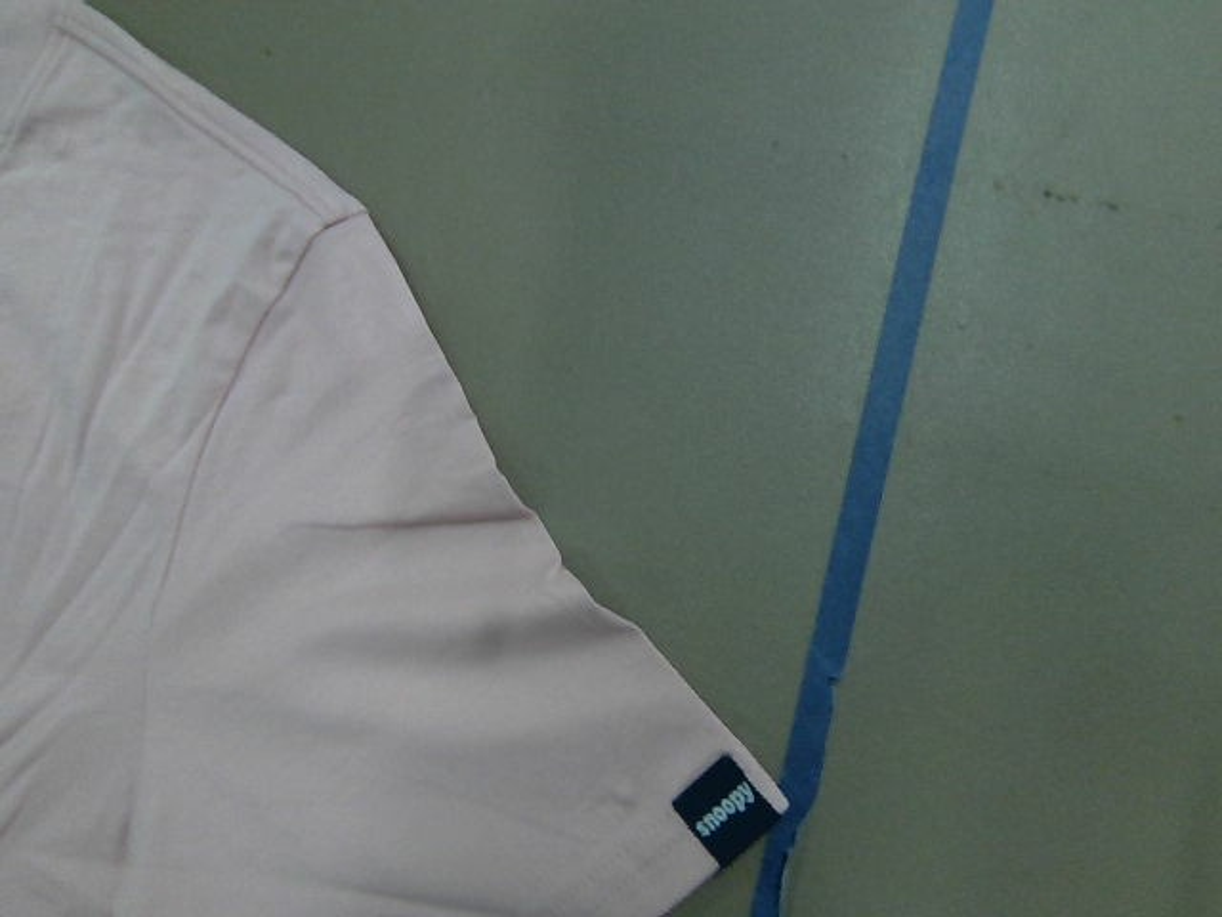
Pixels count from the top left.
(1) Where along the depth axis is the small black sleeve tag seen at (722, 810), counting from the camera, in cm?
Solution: ~23cm
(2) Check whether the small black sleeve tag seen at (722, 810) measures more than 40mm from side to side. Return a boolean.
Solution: false
